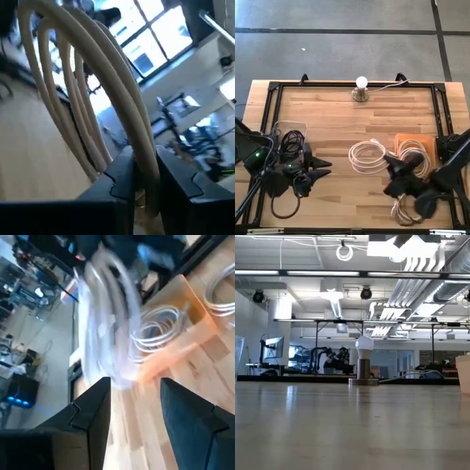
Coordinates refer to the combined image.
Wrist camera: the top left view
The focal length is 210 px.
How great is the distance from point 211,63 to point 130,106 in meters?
5.876

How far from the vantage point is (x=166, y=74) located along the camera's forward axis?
5.534 m

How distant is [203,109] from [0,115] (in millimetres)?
5091

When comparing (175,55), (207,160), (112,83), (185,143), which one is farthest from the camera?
(175,55)

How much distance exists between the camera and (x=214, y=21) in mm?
4450

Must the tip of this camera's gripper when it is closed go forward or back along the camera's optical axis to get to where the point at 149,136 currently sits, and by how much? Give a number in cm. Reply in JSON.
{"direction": "back", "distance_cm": 2.1}

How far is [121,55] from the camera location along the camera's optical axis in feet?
0.289

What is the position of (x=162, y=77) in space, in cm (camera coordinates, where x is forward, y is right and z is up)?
(557.1, 121.1, 106.7)

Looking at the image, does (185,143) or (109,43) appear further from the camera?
(185,143)

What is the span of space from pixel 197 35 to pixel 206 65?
79.3 cm

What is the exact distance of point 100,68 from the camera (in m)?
0.077

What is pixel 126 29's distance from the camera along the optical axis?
453.2cm

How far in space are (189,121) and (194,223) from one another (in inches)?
195.35

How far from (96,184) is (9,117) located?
55.5cm

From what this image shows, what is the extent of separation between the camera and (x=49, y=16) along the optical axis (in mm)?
82

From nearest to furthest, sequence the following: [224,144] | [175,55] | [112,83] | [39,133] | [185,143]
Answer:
[112,83] → [39,133] → [185,143] → [224,144] → [175,55]

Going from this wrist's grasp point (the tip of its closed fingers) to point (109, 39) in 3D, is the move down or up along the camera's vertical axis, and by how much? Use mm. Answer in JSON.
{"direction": "up", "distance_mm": 51}

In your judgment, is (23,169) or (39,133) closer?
(23,169)

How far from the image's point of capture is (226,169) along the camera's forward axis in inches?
130.05

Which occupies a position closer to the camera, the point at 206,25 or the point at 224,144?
the point at 224,144

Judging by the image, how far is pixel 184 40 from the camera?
5051 millimetres

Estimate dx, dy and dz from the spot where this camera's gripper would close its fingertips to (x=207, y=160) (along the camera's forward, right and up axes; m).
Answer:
(3.403, 1.509, -0.718)

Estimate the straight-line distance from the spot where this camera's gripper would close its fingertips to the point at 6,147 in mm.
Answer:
456

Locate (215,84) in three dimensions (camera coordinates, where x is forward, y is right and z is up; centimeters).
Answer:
(540.3, 257.2, 86.2)

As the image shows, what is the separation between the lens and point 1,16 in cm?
51.5

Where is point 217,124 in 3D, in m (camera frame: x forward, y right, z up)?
(4.616, 2.241, -0.153)

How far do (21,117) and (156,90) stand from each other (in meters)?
5.384
